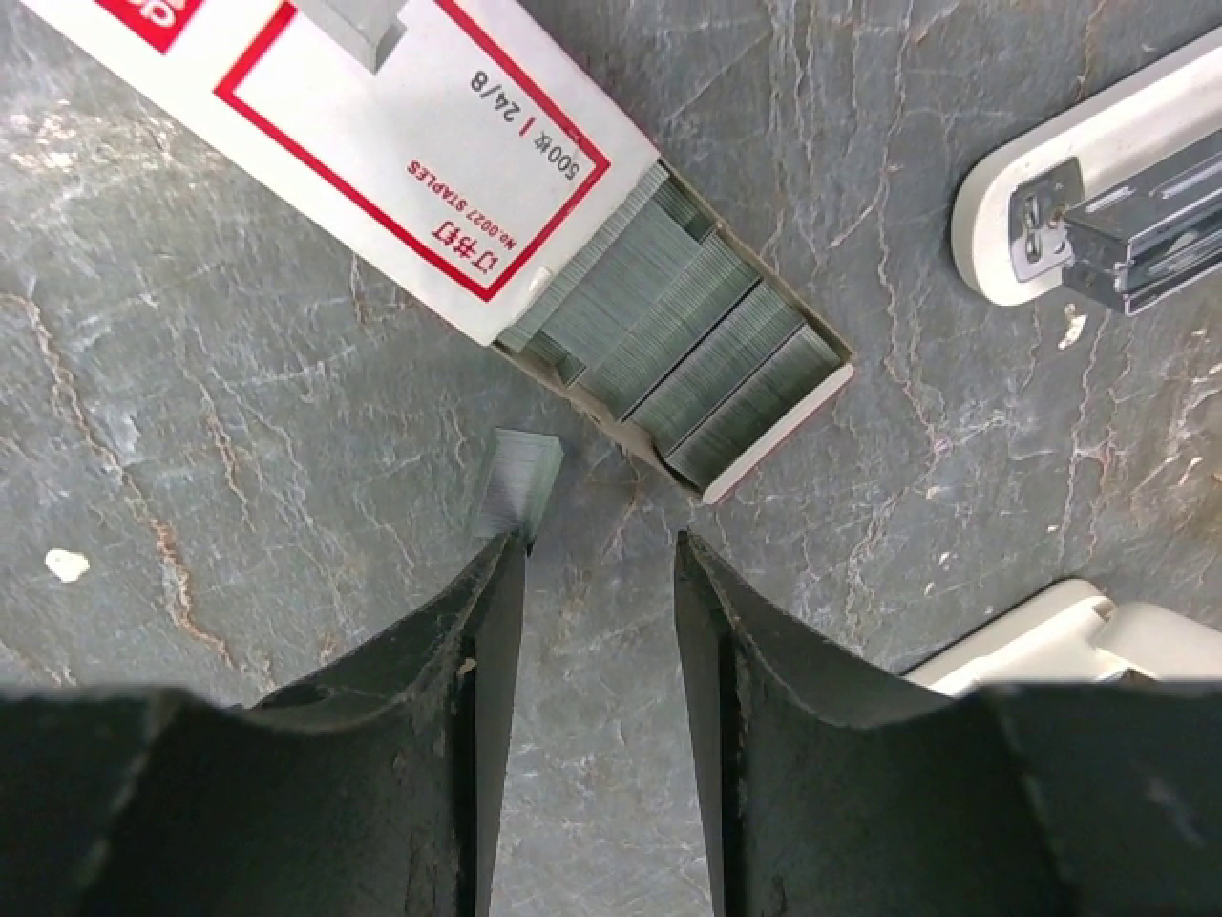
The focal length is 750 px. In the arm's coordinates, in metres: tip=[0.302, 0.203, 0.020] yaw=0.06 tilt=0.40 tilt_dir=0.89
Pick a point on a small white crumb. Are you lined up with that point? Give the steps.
Small white crumb: at (69, 564)
Going straight down, the gripper lands at: (585, 526)
Offset right in the image ≈ -0.093 m
Offset up in the image ≈ 0.012 m, after correcting for the viewing angle (in raw pixels, the point is below the landing spot)
Image right, in the arm's axes = (cos(yaw), sin(yaw)) = (cos(0.06), sin(0.06)) = (0.998, 0.060)
Image up, in the arm's axes = (-sin(yaw), cos(yaw)) = (-0.060, 0.998)
Move = offset right × image right + offset up × image up = -0.093 × (0.998, 0.060) + 0.012 × (-0.060, 0.998) = (-0.094, 0.006) m
New position = tip + move = (0.302, 0.203) + (-0.094, 0.006) = (0.208, 0.209) m
Distance to move = √((-0.094)² + 0.006²) = 0.094 m
Lined up (within 0.02 m)? 0.094 ≥ 0.02, so no
